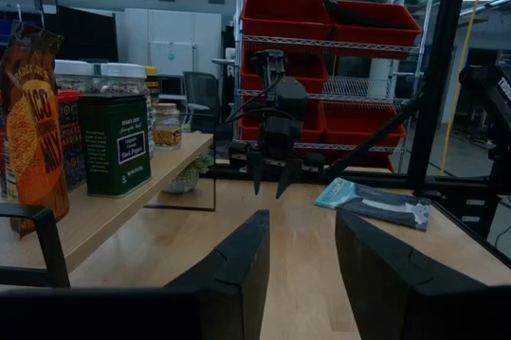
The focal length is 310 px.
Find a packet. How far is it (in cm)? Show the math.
Location: (36, 187)
Edges: (6, 122), (58, 120)
Size in pixels = sqrt((58 - 6)^2 + (122 - 120)^2) = 52 px
Physical size: about 3.0 cm
Depth = focal length * physical size / size in pixels = 310 * 3.0 / 52 = 17.9 cm
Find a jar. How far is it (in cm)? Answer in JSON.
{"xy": [167, 130], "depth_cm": 40.4}
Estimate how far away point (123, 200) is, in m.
0.246
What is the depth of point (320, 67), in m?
1.872
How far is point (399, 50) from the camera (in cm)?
180.3
